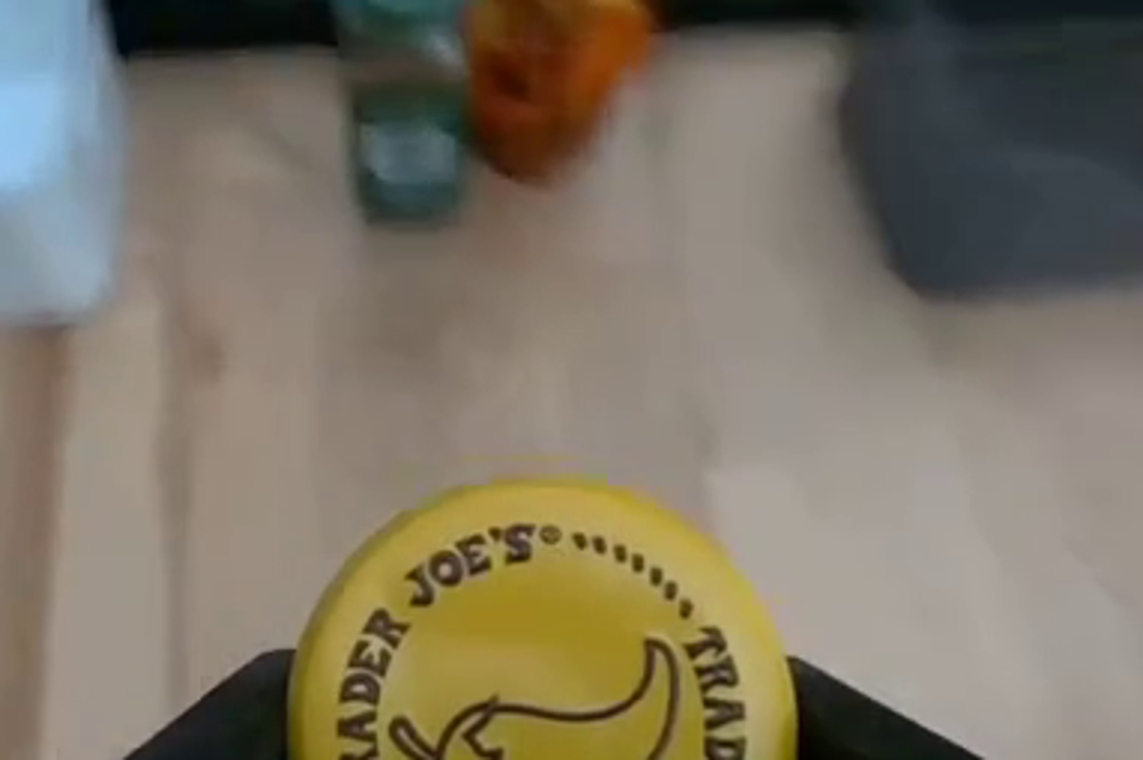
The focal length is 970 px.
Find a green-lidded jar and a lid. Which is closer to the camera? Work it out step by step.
Green-lidded jar: at (423, 37), depth ≈ 30.7 cm
Lid: at (543, 731), depth ≈ 8.5 cm
Comparison: 8.5 < 30.7
Closer to the camera: lid
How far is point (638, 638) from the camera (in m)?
0.087
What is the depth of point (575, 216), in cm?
39.1
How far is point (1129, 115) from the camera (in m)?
0.394
